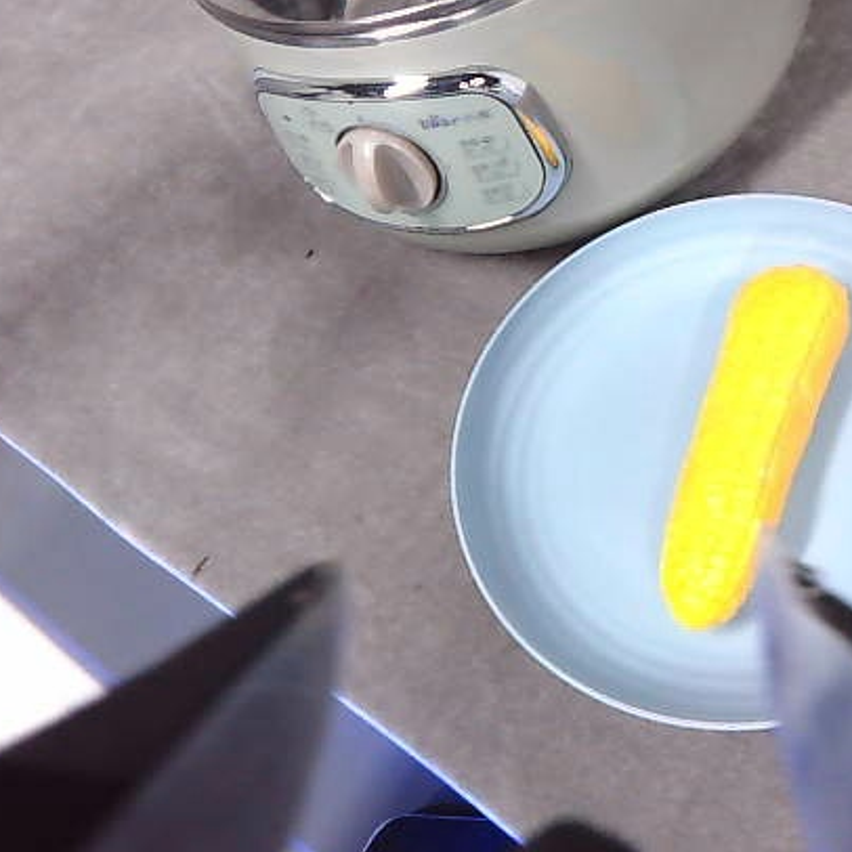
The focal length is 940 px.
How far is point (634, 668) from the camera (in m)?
0.312
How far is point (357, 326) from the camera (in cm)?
43.3
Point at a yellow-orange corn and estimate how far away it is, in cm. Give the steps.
Position in the image: (783, 338)
Opposite edges: (687, 626), (807, 268)
Size in pixels = √((807 - 687)² + (626 - 268)²) = 378 px
Real size ≈ 13.0 cm
Distance = focal length × real size / size in pixels = 940 × 13.0 / 378 = 32.3 cm
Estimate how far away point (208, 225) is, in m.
0.496
